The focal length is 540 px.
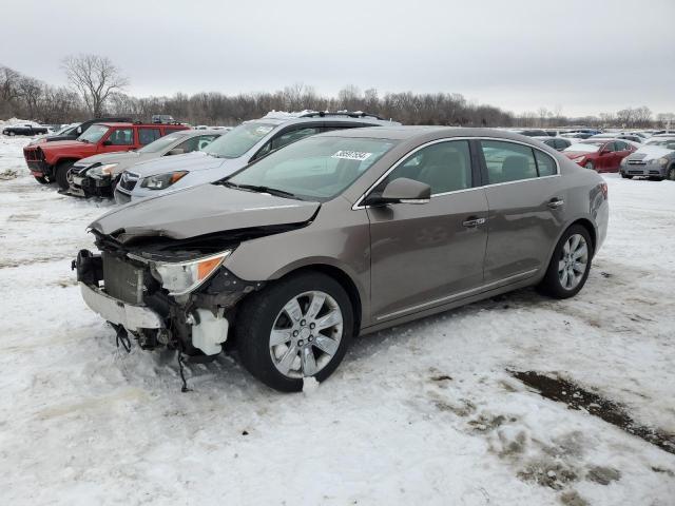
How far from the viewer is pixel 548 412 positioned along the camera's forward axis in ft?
10.7

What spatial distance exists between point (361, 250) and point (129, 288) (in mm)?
1503

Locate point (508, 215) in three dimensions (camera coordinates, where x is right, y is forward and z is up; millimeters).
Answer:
(1430, 4492, 312)

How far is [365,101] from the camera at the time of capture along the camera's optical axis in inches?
2960

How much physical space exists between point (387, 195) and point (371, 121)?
5.99 m

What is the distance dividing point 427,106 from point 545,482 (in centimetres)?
6965

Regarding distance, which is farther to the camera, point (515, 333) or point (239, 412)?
point (515, 333)

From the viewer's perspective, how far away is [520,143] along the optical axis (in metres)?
4.94

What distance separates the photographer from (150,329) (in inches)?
129

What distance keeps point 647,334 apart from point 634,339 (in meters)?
0.20

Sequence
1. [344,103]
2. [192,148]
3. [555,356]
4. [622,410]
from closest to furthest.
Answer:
[622,410]
[555,356]
[192,148]
[344,103]

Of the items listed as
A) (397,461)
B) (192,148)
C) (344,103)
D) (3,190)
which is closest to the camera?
(397,461)

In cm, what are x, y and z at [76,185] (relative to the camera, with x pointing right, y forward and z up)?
(-501, 1033, 130)

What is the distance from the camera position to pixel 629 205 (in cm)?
1157

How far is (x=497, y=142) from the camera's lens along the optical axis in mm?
4688

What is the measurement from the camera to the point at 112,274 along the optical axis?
11.9ft

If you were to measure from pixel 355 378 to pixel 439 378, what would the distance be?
567 millimetres

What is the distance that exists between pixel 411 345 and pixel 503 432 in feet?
3.94

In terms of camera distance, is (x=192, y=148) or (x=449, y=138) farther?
(x=192, y=148)

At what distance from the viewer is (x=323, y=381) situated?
11.6 ft

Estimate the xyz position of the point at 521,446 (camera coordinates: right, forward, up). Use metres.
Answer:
(1.00, 2.94, -1.06)

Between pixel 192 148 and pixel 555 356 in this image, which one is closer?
pixel 555 356

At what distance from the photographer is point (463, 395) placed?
345 centimetres
